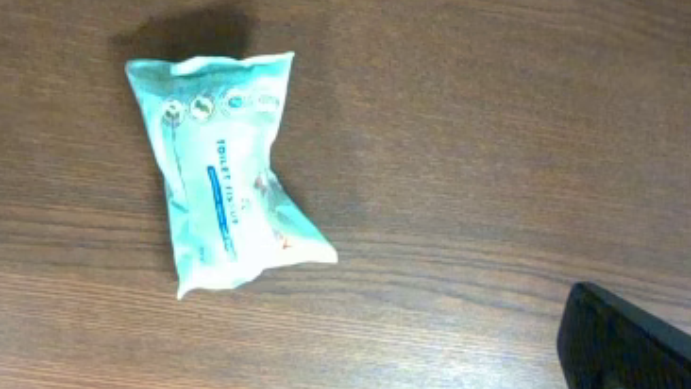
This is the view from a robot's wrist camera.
Please estimate the fingertips' distance from the thin green plastic packet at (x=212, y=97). Measure in m. A rough figure will do. Just the number.
Answer: 0.20
